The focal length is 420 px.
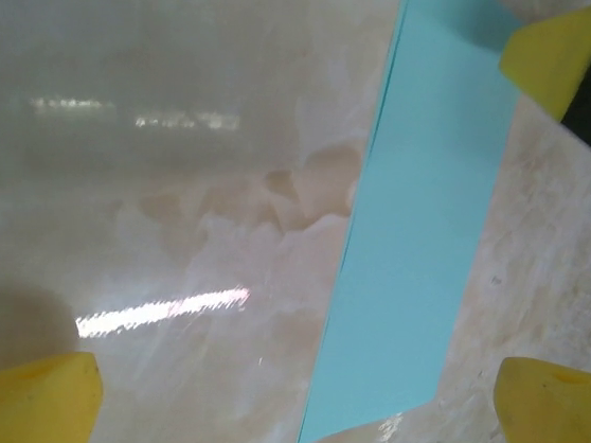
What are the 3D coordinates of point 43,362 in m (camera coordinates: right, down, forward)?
(-0.051, 0.029, 0.084)

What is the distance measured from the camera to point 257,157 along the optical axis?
0.118 meters

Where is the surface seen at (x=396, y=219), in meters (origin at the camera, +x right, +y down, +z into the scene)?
(0.041, -0.001, 0.167)

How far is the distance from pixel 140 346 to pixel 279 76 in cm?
8.2

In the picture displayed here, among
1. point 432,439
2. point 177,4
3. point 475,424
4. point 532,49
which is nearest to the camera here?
point 177,4

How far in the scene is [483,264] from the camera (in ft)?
0.749

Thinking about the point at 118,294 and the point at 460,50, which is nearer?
the point at 118,294

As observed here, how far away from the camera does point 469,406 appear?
0.276 m

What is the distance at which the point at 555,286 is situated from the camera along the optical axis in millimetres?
319

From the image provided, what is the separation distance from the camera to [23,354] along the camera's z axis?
0.306 feet

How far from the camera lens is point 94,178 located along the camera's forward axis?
3.65 inches

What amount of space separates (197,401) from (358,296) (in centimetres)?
7.1

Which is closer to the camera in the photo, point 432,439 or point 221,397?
point 221,397

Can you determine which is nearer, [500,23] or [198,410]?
[198,410]

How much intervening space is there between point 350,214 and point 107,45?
0.302ft

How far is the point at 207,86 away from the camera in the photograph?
0.338 ft

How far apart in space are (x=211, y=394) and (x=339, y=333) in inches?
2.20

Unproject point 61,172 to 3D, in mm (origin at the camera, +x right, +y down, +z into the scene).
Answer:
(-50, -11, 88)

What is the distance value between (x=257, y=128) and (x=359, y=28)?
47mm

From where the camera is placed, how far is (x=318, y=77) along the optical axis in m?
0.124

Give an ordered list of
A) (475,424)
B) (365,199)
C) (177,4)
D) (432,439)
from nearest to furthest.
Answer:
1. (177,4)
2. (365,199)
3. (432,439)
4. (475,424)

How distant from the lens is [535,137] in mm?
226

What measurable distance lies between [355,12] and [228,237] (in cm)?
7.8
